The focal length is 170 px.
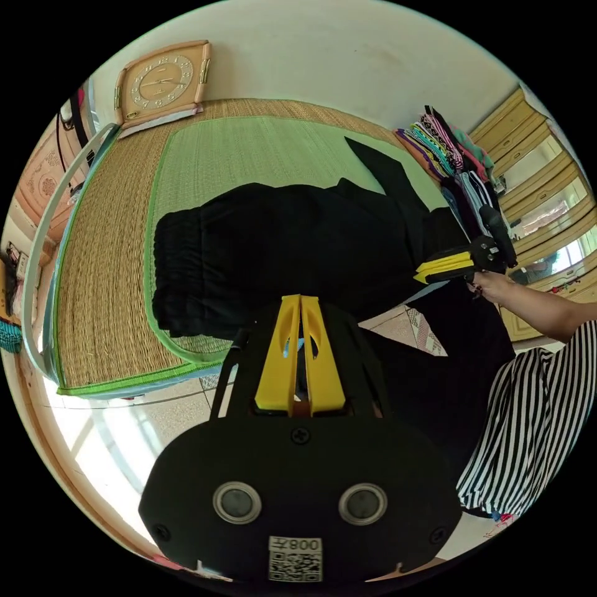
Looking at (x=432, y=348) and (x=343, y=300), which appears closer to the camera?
(x=343, y=300)

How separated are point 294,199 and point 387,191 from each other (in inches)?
15.46

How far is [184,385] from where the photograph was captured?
648 millimetres

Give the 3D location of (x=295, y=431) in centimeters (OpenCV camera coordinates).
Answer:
(-0.2, 4.2, 4.9)

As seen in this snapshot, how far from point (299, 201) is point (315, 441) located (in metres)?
0.36

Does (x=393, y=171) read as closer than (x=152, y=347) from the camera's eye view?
No

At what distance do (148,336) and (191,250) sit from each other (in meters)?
0.16

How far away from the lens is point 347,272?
31.4 cm

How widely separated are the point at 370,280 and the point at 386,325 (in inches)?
33.35

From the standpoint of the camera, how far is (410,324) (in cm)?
111.6

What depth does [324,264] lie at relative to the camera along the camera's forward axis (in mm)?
302

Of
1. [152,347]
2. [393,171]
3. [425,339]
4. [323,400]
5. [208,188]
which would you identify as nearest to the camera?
[323,400]

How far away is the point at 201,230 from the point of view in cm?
22.1

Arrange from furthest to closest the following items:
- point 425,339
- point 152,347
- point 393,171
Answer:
1. point 425,339
2. point 393,171
3. point 152,347

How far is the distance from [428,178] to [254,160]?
0.98m

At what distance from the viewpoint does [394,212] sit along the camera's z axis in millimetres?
385

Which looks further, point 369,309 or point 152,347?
point 369,309

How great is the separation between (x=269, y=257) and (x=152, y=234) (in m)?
0.25

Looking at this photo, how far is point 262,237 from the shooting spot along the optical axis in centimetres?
26.7

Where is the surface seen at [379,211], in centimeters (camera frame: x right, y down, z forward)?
(19.7, -22.9, 37.6)

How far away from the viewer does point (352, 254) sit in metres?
0.33

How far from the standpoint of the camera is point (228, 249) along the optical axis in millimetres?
239

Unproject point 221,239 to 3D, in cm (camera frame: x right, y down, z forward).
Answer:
(-11.8, -9.5, 23.5)
